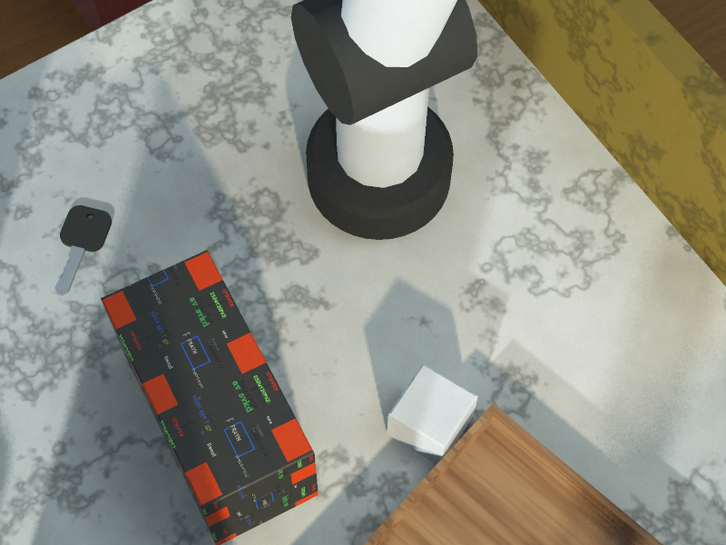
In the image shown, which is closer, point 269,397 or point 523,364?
point 269,397

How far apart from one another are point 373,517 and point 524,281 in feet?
0.547

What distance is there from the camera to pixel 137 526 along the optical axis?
28.11 inches

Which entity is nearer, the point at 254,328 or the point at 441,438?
the point at 441,438

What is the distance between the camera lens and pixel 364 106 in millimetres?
653

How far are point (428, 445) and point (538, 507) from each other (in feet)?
0.227

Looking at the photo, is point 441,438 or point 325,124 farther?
point 325,124

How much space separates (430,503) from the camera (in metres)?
0.717

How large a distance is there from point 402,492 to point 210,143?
249 mm

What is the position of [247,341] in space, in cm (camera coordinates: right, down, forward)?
(-5.9, 3.5, 67.8)

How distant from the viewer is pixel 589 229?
79.2cm

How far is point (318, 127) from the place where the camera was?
78.1cm

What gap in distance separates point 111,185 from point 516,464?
0.295 m

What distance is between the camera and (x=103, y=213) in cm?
79.2

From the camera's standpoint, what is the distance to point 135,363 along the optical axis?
26.48 inches

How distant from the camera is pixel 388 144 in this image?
722 mm

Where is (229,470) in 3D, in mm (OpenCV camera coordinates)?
(-66, 97, 649)

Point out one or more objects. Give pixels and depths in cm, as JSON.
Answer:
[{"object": "key", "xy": [81, 240], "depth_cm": 78.4}]
